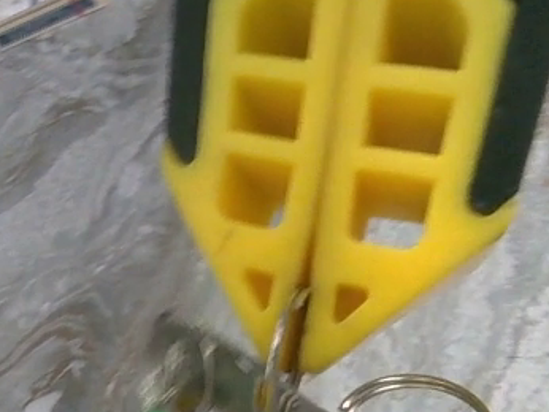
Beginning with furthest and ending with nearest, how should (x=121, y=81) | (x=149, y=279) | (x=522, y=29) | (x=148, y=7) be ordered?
(x=148, y=7), (x=121, y=81), (x=149, y=279), (x=522, y=29)

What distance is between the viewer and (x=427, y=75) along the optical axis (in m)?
0.086

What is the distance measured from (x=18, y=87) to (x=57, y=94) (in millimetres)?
39

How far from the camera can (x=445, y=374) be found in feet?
0.779

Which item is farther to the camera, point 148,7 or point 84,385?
point 148,7

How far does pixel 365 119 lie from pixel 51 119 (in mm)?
340

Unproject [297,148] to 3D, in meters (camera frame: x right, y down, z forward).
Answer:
(0.003, -0.008, 0.092)

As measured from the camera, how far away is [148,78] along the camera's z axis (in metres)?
0.384

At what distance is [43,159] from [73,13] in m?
0.129

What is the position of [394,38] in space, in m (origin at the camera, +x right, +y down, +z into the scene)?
(0.016, -0.023, 0.091)

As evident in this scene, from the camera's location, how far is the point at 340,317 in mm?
95

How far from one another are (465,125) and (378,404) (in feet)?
0.573

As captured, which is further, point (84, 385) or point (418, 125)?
point (84, 385)

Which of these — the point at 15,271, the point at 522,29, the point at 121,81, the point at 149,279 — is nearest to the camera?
the point at 522,29

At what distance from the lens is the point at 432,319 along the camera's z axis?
0.251m

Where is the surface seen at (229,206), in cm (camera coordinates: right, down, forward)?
(-0.7, 0.0, 10.0)

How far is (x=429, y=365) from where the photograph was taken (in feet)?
0.791

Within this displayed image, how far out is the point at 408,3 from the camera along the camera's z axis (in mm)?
88

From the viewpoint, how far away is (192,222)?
0.097 meters

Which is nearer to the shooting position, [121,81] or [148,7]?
[121,81]

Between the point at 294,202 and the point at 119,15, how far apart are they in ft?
1.240

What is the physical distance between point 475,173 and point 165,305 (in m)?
0.222

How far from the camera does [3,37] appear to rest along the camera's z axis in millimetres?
442
